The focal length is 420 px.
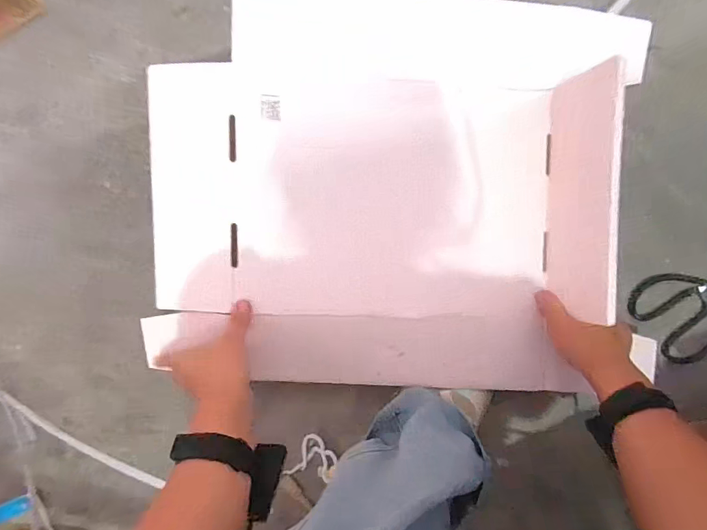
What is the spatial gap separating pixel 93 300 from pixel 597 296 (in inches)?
26.46

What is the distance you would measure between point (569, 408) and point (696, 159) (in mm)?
354

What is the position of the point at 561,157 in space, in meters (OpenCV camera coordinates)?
(0.245, -0.125, 0.491)

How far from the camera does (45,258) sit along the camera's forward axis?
0.640 metres

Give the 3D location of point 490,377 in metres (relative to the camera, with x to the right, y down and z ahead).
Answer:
(0.170, 0.139, 0.504)

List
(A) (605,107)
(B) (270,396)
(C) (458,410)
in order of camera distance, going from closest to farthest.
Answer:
(A) (605,107), (C) (458,410), (B) (270,396)

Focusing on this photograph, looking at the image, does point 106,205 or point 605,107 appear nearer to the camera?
point 605,107

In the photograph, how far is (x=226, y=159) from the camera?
0.486 metres

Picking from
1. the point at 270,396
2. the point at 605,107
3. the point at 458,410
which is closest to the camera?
the point at 605,107

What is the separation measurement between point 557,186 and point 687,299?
22.8 cm

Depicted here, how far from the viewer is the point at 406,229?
0.505 m

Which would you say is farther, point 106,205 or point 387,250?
point 106,205

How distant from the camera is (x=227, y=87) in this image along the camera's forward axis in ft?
1.574

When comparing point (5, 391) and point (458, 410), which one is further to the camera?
point (5, 391)

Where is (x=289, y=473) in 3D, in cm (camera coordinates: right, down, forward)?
(-8.8, 29.0, 57.8)

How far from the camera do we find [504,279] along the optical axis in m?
0.506

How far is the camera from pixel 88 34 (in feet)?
2.060

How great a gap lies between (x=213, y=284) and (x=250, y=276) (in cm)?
4.3

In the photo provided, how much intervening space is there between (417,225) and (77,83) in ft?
1.726

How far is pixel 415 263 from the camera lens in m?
0.507

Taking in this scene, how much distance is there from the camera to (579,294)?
456 millimetres

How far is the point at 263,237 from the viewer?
19.61 inches

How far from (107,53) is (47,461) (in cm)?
58.7
